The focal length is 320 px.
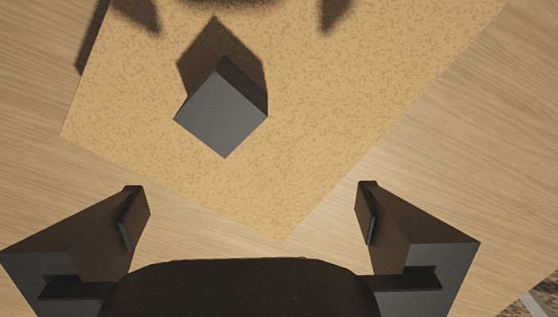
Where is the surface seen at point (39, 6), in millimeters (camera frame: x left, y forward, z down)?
(189, 249, -119)

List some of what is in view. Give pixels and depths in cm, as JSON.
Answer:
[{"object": "box", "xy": [295, 49], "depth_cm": 20.8}, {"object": "block", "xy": [223, 108], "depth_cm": 18.5}]

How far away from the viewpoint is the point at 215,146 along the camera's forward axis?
0.198m

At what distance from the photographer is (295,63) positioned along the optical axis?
0.212m

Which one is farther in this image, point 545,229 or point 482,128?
point 545,229

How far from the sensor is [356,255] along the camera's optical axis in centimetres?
40.0

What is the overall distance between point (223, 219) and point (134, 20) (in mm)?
231

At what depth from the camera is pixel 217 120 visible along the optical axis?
189 mm

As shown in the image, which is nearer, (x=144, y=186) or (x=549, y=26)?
(x=549, y=26)

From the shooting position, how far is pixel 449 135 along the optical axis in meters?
0.317

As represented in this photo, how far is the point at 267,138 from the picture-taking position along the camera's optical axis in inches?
9.48

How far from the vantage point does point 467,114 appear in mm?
306

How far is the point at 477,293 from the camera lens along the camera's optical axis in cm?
44.5

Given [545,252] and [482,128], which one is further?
[545,252]

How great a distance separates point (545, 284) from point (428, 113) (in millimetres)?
1992

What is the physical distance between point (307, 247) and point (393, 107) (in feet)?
0.730

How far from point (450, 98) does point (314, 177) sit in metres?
0.154

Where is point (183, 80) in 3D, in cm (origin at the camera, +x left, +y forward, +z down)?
(6.5, 21.7, -5.3)
